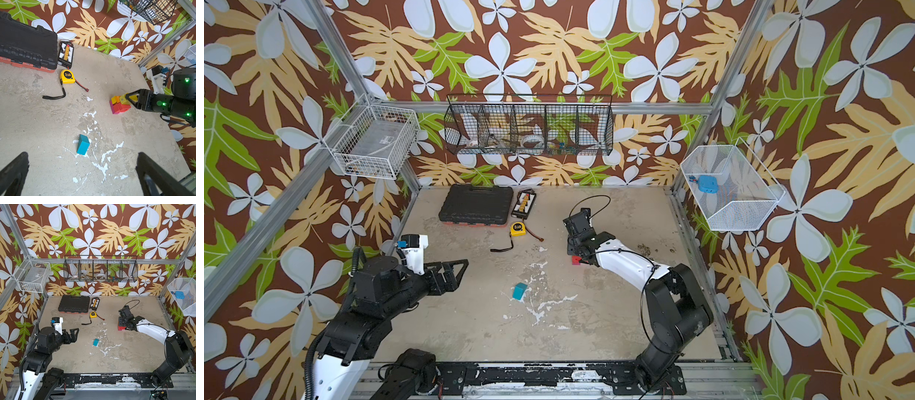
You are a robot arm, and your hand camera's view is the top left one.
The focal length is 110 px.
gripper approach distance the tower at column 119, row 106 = 0.345 meters
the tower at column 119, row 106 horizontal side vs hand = right
